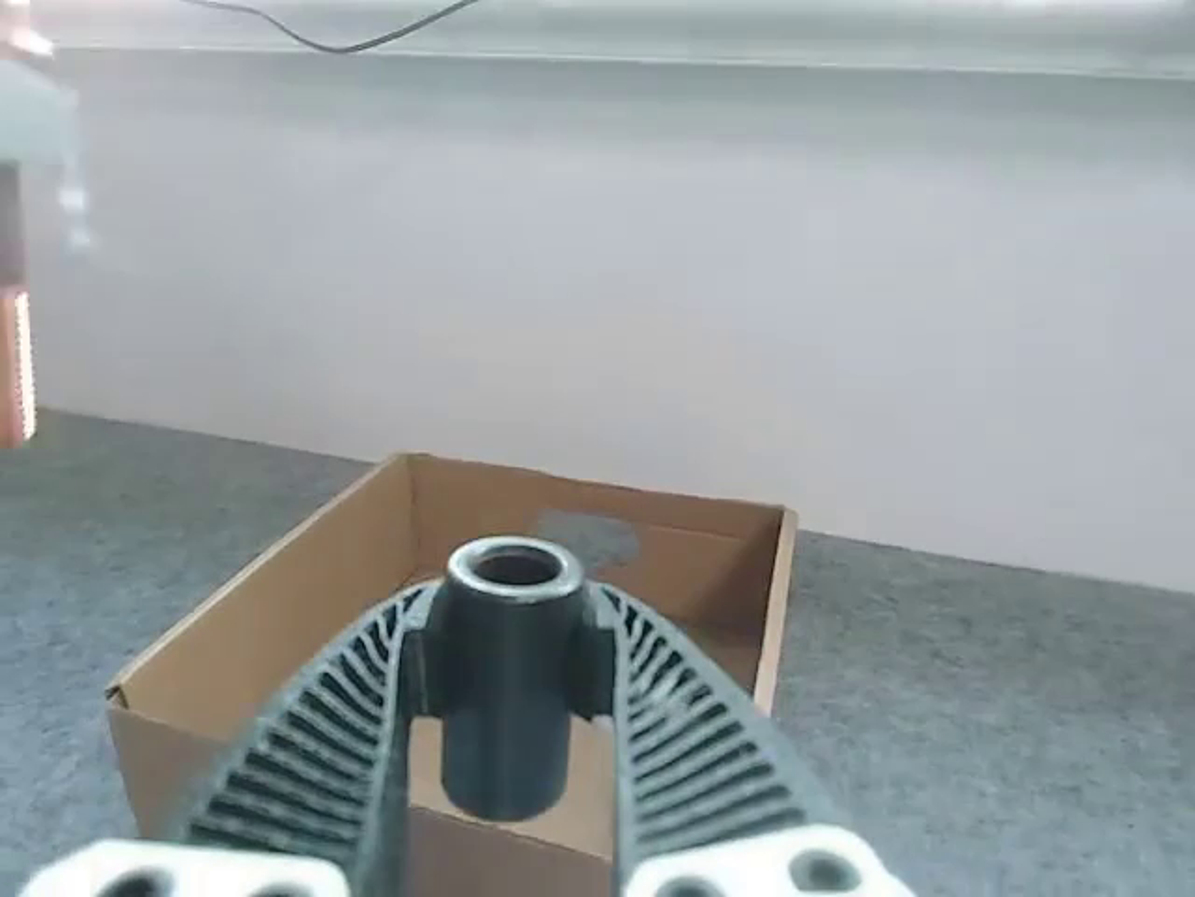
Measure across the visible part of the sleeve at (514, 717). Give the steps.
Real span ≈ 4.1 cm
Edge pixels: (512, 821), (520, 537)
Span in the image = √((520 − 512)² + (821 − 537)²) = 284 px
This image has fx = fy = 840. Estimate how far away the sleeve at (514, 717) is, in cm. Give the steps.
Distance from the camera = focal length × real span ÷ span in the image = 840 × 4.1 ÷ 284 = 12.1 cm
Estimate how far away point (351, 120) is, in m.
0.462
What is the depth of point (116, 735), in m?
0.250
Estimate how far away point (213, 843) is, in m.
0.077
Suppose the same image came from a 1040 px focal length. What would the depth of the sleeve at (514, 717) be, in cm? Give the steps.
Distance from the camera = focal length × real span ÷ span in the image = 1040 × 4.1 ÷ 284 = 15.0 cm
